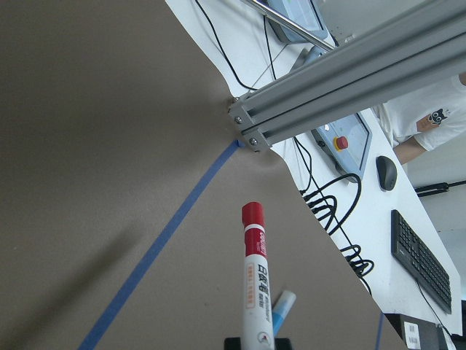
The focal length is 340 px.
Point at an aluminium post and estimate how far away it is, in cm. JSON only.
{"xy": [349, 80], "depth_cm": 31.9}
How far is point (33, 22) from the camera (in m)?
0.267
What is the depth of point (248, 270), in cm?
18.4
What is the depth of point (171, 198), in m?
0.320
